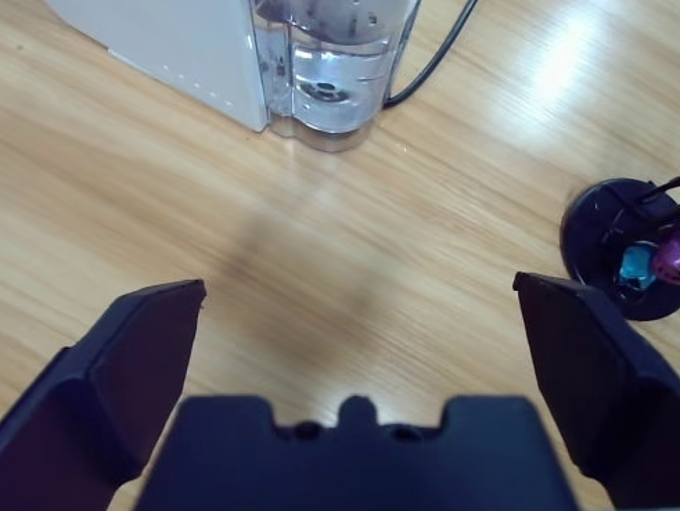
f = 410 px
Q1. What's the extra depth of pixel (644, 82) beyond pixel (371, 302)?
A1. ~2.9 inches.

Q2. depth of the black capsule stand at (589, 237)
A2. ~11.8 inches.

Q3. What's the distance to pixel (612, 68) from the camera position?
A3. ~14.0 inches.

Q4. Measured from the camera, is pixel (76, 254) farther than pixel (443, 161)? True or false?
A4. False.

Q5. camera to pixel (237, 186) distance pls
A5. ~11.7 inches.

